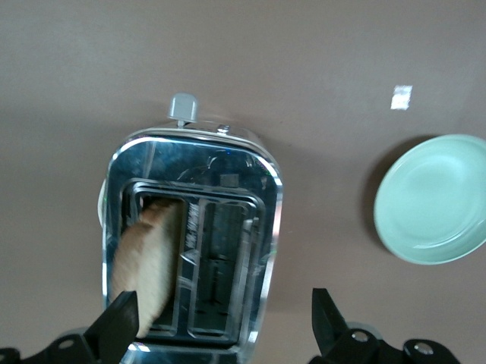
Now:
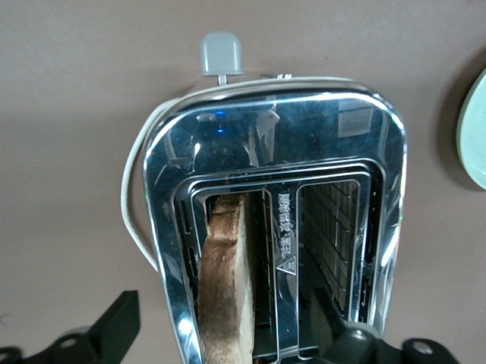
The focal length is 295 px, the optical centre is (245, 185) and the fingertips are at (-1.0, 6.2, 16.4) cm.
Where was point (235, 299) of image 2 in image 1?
[139, 259]
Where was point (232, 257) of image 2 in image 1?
[146, 234]
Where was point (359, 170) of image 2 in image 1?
[247, 200]
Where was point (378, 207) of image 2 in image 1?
[258, 229]
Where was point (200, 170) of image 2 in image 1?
[145, 176]
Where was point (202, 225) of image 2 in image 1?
[137, 213]
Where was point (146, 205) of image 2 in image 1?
[105, 191]
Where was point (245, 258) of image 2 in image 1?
[161, 243]
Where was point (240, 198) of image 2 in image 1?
[171, 204]
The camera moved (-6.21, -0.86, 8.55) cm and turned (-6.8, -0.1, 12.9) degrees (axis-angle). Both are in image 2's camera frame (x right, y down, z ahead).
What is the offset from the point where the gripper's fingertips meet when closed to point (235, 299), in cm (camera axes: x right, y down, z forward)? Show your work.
Match in image 1: (139, 259)
Lens distortion: small
Corrected for the turn = (139, 259) rotated by (6.8, 0.1, -12.9) degrees = (157, 244)
Parallax in x = 157 − 235 = -78 px
Pixels from centre = 157 − 245 = -88 px
Depth = (focal length × move right − pixels from centre × move ahead) / parallax = (295 × (-6.21) − (-88) × 8.55) / (-78) = (-1831.95 − (-752.4)) / (-78) = -1079.55 / (-78) = 13.8 cm
Right of the camera = (x − centre x) × depth / focal length = (235 − 245) × 13.8 / 295 = -0.5 cm
Down from the camera = (y − centre y) × depth / focal length = (299 − 185) × 13.8 / 295 = 5.3 cm
From the fingertips = (right, down, depth) − fingertips = (-0.5, 5.3, 13.8) − (-1.0, 6.2, 16.4) = (0.5, -0.9, -2.6) cm
Would the fingertips close on that exact spot? maybe
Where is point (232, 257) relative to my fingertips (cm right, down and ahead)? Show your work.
Match in image 1: (146, 234)
Lens distortion: small
Corrected for the turn = (146, 234) rotated by (6.8, 0.1, -12.9) degrees = (158, 219)
Parallax in x = 158 − 232 = -74 px
Pixels from centre = 158 − 245 = -87 px
Depth = (focal length × move right − pixels from centre × move ahead) / parallax = (295 × (-6.21) − (-87) × 8.55) / (-74) = (-1831.95 − (-743.85)) / (-74) = -1088.1 / (-74) = 14.7 cm
Right of the camera = (x − centre x) × depth / focal length = (232 − 245) × 14.7 / 295 = -0.6 cm
Down from the camera = (y − centre y) × depth / focal length = (257 − 185) × 14.7 / 295 = 3.6 cm
From the fingertips = (right, down, depth) − fingertips = (-0.6, 3.6, 14.7) − (-1.0, 6.2, 16.4) = (0.4, -2.6, -1.7) cm
Would the fingertips close on that exact spot? no
